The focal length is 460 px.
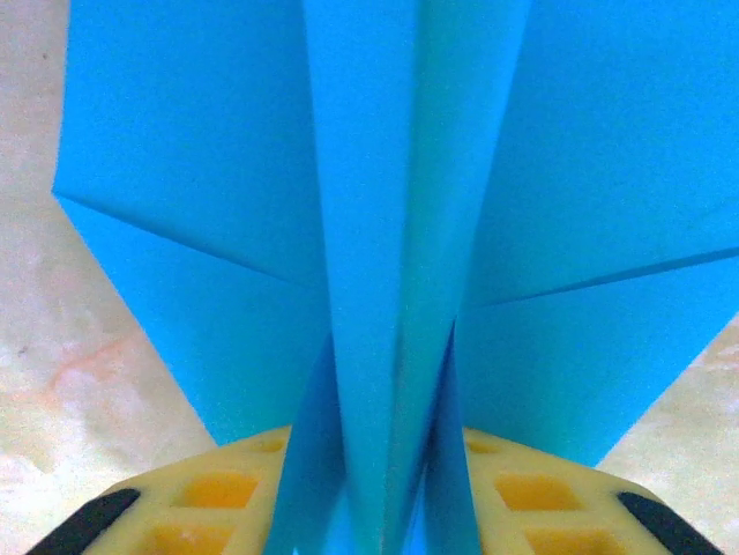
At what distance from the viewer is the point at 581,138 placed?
72 mm

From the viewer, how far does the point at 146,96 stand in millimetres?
75

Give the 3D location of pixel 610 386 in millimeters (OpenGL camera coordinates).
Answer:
(45, -20, -84)

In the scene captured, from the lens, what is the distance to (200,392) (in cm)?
9.1

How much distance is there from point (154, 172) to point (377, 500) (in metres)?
0.07

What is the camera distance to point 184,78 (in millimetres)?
73

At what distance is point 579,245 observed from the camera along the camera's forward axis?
77 millimetres

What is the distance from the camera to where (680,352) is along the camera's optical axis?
8.1 centimetres

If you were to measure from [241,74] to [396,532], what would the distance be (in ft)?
0.28

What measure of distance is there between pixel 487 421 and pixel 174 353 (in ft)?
0.20

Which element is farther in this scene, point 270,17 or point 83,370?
point 83,370

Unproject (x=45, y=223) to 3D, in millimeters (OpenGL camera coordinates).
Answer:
(-61, 10, -84)

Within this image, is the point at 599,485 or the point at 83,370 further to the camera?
the point at 83,370

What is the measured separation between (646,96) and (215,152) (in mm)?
70

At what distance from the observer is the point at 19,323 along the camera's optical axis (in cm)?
9.0

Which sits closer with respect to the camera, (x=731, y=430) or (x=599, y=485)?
(x=599, y=485)

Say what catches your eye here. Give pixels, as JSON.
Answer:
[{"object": "paper plane", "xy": [398, 231]}]

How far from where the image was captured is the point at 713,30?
68 millimetres
